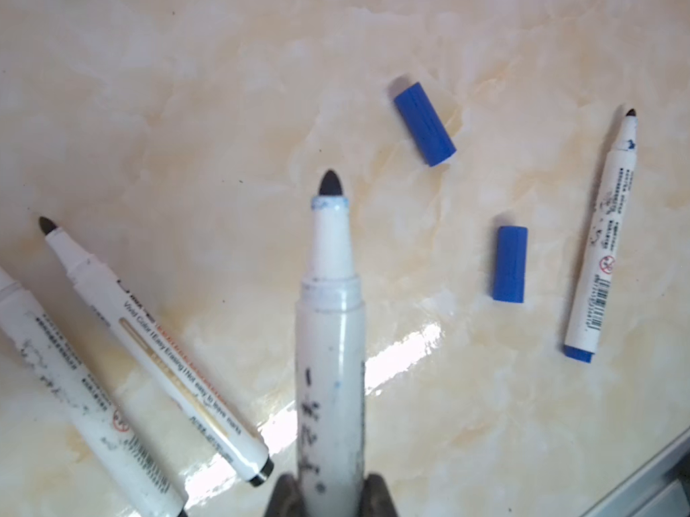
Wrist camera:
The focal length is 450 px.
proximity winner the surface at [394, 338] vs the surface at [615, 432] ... The surface at [394, 338].
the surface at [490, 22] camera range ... 22.1 cm.
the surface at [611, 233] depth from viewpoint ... 23.2 cm.
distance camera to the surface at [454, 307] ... 22.0 cm.
